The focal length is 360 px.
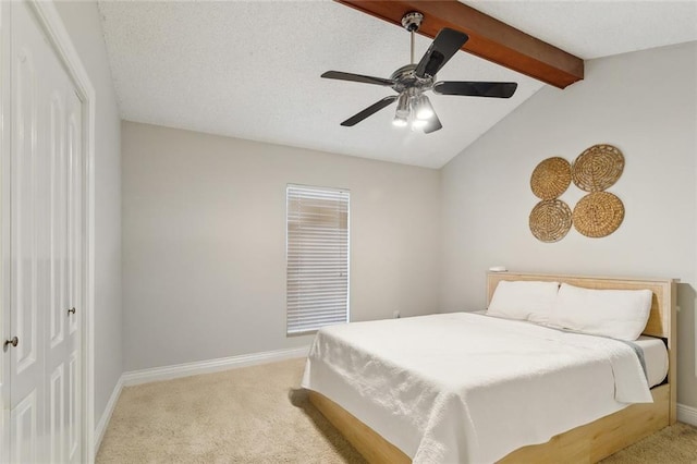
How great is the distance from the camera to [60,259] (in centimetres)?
160

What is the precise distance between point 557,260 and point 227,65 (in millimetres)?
3467

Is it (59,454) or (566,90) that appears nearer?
(59,454)

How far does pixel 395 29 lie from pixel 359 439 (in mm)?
2796

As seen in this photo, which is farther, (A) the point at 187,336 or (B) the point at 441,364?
(A) the point at 187,336

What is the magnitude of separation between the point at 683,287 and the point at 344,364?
2601 mm

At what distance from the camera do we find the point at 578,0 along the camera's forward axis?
7.79 feet

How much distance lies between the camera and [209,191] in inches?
141

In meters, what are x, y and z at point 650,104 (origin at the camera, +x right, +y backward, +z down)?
(2.45, -2.89, -1.04)

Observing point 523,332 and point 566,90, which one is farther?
point 566,90

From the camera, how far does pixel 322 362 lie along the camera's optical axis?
2.64m

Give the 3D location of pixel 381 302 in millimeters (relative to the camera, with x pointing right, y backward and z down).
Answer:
(426, -4570, 902)

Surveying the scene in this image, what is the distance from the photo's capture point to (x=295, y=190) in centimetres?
407

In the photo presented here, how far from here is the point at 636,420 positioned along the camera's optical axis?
91.4 inches

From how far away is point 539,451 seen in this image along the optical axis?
5.92 ft

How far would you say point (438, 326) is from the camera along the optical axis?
2.88 m

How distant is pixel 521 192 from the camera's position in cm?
388

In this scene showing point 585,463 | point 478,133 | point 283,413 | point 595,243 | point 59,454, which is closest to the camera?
point 59,454

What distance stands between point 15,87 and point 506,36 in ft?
9.60

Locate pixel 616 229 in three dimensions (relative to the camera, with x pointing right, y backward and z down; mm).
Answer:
(2304, -3055, -23)

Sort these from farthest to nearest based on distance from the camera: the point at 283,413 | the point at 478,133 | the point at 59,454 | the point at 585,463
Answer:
the point at 478,133, the point at 283,413, the point at 585,463, the point at 59,454

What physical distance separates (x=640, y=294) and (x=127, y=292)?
13.7 feet

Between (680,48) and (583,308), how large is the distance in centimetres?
214
